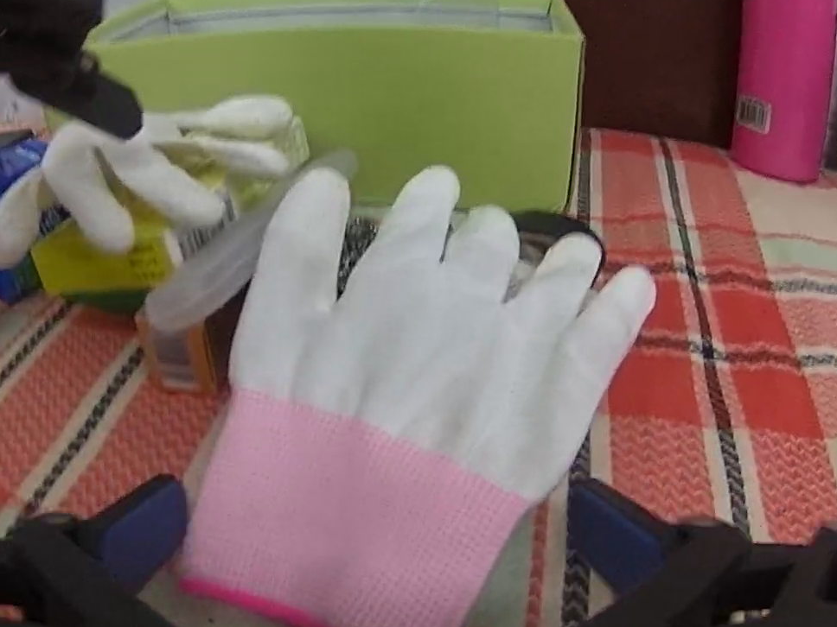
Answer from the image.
1. Does the pink-cuffed glove at (399,420) stretch wider than 200mm?
A) No
B) Yes
A)
2. Estimate how far from the lens the green-rimmed box at (466,76) is.
A) 257mm
B) 501mm
A)
3. Which is the more faraway one, the plaid cloth at (807,376) or the pink-cuffed glove at (399,420)?
A) the pink-cuffed glove
B) the plaid cloth
B)
